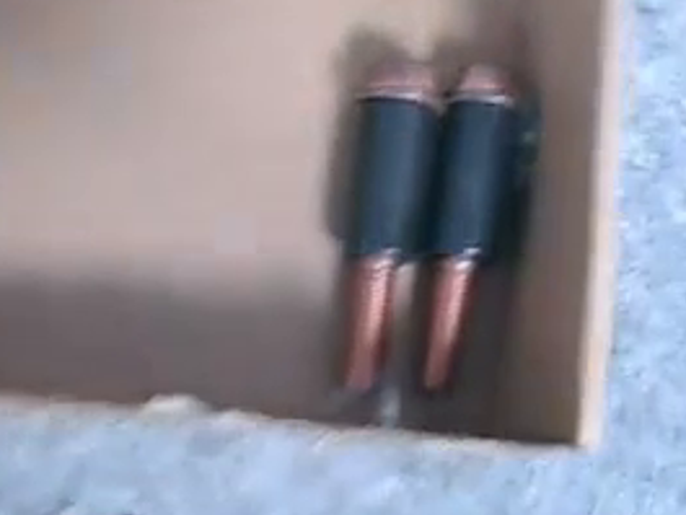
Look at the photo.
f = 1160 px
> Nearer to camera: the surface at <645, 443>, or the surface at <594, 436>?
The surface at <594, 436>.
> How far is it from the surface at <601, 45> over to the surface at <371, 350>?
Approx. 3.3 in.
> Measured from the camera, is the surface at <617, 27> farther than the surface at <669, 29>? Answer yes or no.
No.
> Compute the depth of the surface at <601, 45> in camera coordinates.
Approx. 9.9 in.
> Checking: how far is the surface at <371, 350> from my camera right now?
Approx. 10.7 in.
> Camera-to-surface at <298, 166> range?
Approx. 11.1 in.
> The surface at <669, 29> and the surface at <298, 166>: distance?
Approx. 3.9 in.
